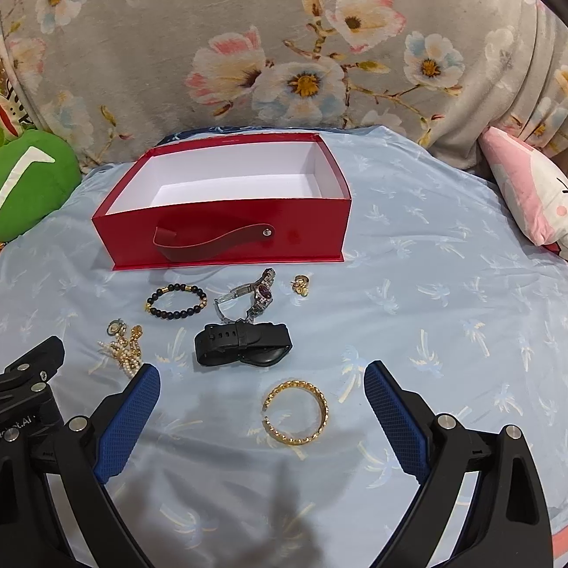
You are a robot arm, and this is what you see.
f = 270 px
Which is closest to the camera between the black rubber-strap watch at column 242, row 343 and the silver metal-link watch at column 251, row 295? black rubber-strap watch
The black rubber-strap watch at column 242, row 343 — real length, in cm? 9.1
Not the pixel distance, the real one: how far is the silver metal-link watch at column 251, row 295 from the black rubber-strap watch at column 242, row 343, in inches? 3.5
